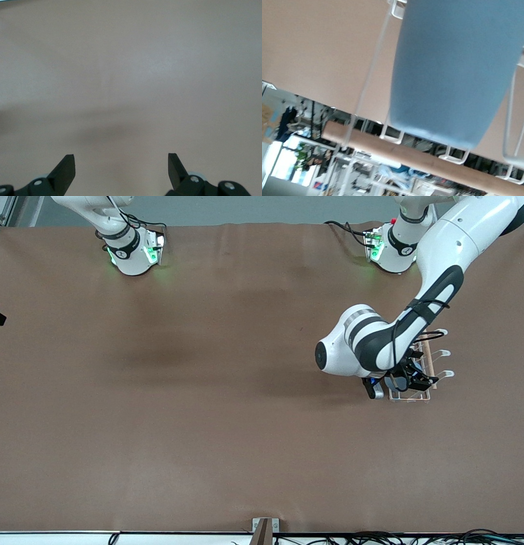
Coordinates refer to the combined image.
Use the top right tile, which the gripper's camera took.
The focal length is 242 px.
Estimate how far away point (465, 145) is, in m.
0.129
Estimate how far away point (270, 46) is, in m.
0.511
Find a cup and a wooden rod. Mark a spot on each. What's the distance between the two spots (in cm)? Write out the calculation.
Cup: pixel (462, 61), depth ≈ 11.8 cm
Wooden rod: pixel (438, 166), depth ≈ 18.0 cm
Gap in the image plane ≈ 6.2 cm
Depth gap = 18.0 - 11.8 = 6.2 cm
Total distance = √(gap in the image plane² + depth gap²) = √(6.2² + 6.2²) = 8.8 cm
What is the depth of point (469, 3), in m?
0.117
